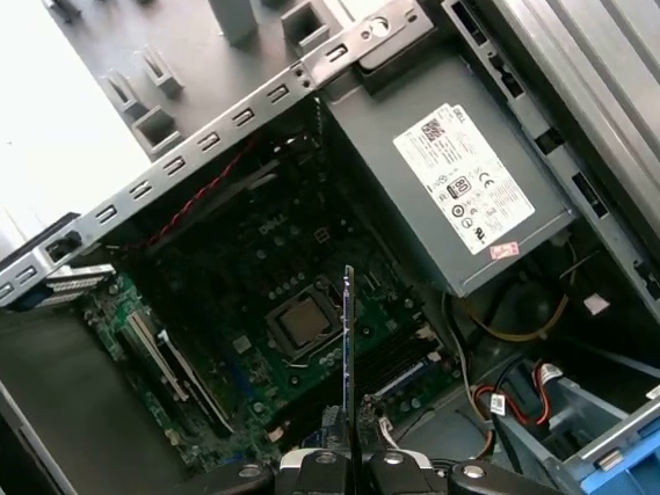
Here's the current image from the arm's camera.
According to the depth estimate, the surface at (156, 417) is 39.2cm from the camera.
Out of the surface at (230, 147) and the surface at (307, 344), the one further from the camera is the surface at (307, 344).
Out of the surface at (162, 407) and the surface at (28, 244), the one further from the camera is the surface at (162, 407).
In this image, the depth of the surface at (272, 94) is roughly 24.0cm.
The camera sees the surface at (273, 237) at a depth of 39.5cm.
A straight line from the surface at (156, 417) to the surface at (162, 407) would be 1.4cm long.
